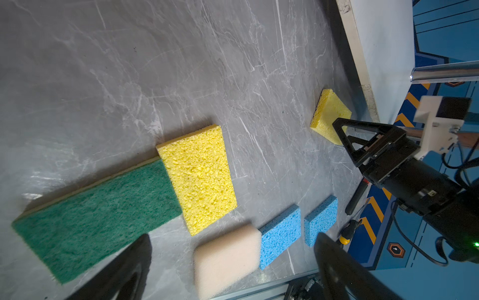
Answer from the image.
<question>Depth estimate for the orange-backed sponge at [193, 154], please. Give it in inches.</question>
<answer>7.7 inches.</answer>
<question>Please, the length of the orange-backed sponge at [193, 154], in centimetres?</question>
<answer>11.9 centimetres.</answer>
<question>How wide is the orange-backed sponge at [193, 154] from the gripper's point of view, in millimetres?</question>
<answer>71 millimetres.</answer>
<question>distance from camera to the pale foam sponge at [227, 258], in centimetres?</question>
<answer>24.9 centimetres.</answer>
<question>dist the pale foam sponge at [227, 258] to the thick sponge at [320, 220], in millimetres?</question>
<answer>275 millimetres.</answer>
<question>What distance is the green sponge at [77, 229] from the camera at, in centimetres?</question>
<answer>14.7 centimetres.</answer>
